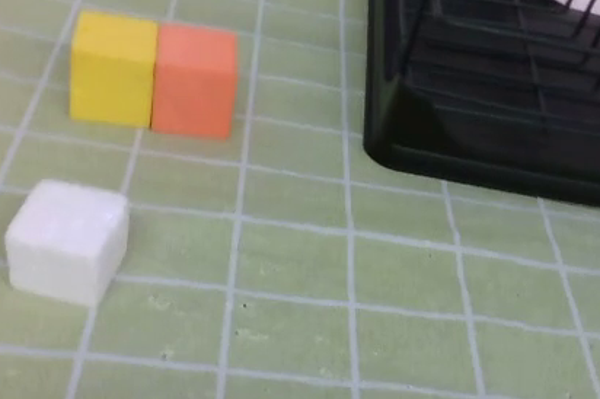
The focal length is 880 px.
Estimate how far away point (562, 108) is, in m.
0.458
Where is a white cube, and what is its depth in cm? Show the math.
Pixel: (67, 242)
Endpoints: (8, 227), (124, 255)
Size in the image = sqrt((124 - 8)^2 + (255 - 227)^2) = 119 px
Physical size: about 4.4 cm
Distance = focal length * physical size / size in the image = 880 * 4.4 / 119 = 32.5 cm
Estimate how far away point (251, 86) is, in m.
0.465
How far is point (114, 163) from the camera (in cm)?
39.4
